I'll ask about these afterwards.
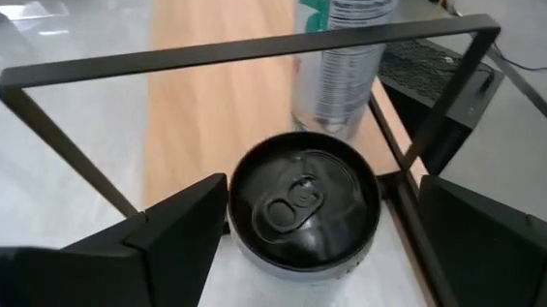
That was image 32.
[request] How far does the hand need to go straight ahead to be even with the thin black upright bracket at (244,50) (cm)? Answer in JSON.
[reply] {"value_cm": 3.1}
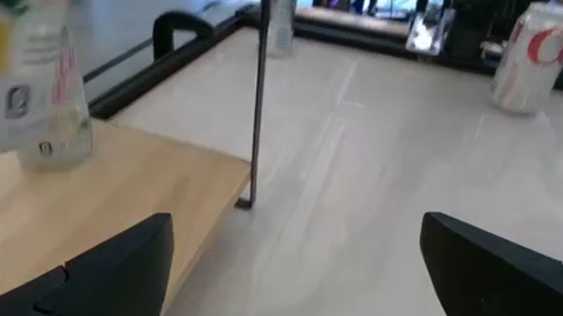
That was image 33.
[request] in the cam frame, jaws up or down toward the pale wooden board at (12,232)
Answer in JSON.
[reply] {"value": "down"}
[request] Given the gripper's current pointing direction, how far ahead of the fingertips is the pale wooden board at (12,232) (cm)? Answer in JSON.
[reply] {"value_cm": 13.1}
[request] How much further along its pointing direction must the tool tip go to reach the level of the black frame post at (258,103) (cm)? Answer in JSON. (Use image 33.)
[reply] {"value_cm": 20.3}
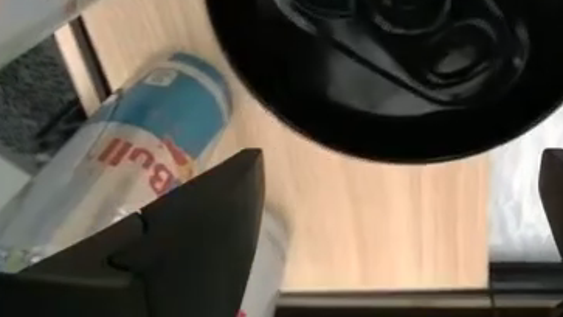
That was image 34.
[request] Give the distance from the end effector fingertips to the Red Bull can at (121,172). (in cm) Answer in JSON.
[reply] {"value_cm": 11.7}
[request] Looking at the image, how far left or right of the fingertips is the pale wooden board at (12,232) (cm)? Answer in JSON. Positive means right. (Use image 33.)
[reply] {"right_cm": -16.5}
